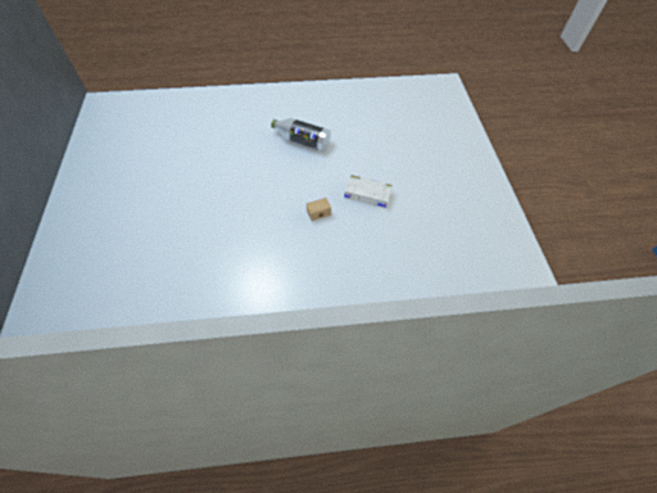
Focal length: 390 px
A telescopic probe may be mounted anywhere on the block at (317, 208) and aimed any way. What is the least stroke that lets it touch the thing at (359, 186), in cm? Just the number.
5.6
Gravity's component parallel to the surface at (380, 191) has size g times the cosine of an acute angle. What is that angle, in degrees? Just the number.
89
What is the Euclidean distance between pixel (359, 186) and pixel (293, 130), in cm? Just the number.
28.0
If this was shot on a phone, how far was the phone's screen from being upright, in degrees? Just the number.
57
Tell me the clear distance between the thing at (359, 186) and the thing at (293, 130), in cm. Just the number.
13.3
